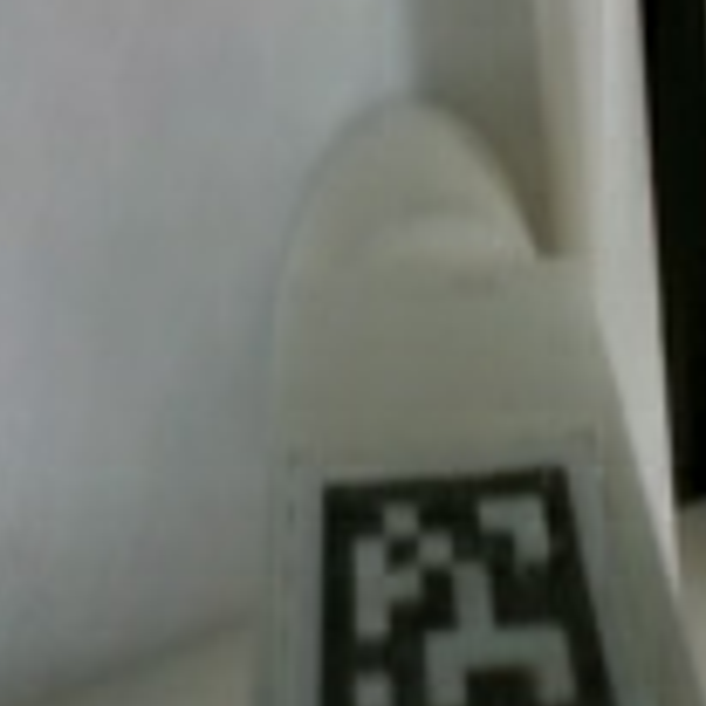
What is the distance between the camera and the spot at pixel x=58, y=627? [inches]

Around 5.1 inches.

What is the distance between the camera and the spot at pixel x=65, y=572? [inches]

Around 5.0 inches.

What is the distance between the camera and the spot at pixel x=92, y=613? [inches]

Around 5.1 inches.

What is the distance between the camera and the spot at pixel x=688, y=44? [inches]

Around 5.2 inches.

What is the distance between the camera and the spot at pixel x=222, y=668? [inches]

Around 5.0 inches.

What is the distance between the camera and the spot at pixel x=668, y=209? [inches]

Around 5.4 inches.

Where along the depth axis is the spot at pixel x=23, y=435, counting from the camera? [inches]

Around 4.9 inches.

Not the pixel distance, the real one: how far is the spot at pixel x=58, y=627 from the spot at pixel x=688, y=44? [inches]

Around 3.4 inches.

